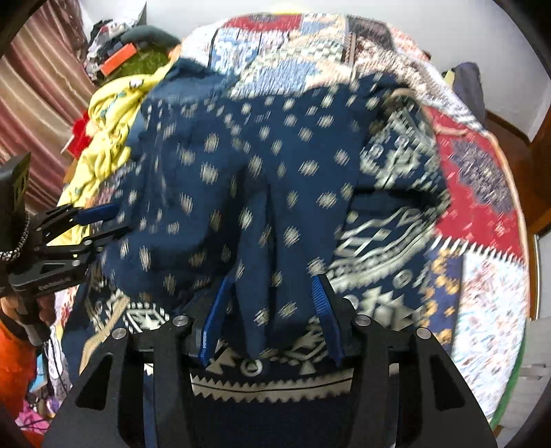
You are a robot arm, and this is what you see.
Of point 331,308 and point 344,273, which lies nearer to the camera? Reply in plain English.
Point 331,308 is in front.
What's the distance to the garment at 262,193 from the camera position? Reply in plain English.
13.3 cm or so.
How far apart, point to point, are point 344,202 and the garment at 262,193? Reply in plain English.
My estimate is 5.8 cm.
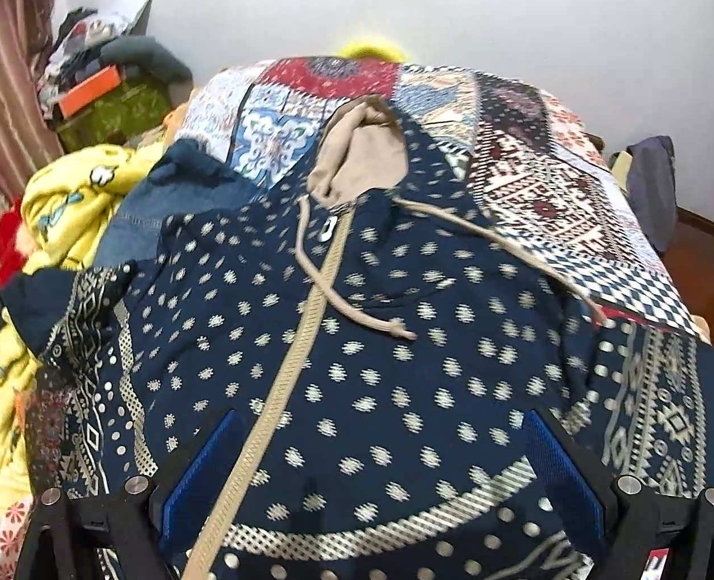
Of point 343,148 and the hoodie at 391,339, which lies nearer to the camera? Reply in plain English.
The hoodie at 391,339 is in front.
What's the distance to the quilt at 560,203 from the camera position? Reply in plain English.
39.5 cm or so.
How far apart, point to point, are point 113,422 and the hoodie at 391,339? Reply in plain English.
My estimate is 24.2 cm.
